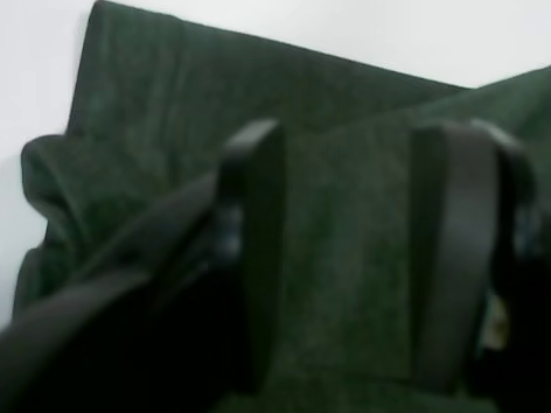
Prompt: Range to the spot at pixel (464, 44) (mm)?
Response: Looks like 215 mm.

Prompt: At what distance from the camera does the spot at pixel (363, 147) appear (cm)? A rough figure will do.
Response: 20 cm, roughly.

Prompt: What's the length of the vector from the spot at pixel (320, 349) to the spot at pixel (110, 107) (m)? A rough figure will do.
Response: 0.09 m

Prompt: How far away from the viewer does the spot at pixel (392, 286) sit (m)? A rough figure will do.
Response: Depth: 0.20 m.

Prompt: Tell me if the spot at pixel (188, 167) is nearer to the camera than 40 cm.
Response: yes

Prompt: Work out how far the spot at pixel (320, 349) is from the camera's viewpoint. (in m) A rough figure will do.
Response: The camera is 0.19 m from the spot at pixel (320, 349).

